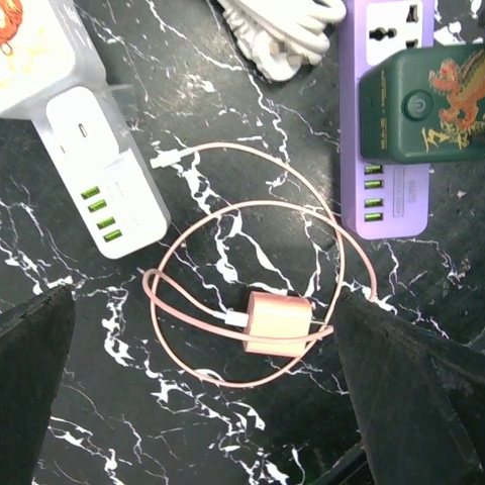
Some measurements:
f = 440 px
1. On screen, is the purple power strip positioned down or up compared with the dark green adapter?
down
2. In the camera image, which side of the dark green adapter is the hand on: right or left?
left
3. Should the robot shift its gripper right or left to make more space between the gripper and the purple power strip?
left
